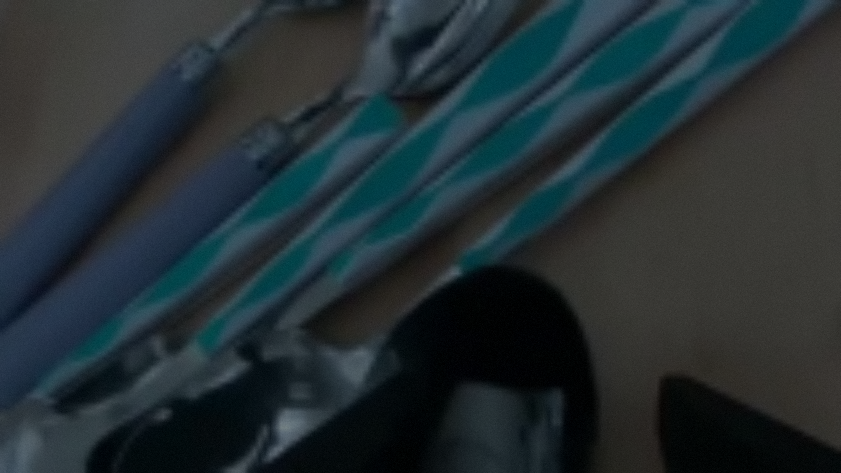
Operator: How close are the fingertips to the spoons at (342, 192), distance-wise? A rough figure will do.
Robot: About 62 millimeters straight-line.
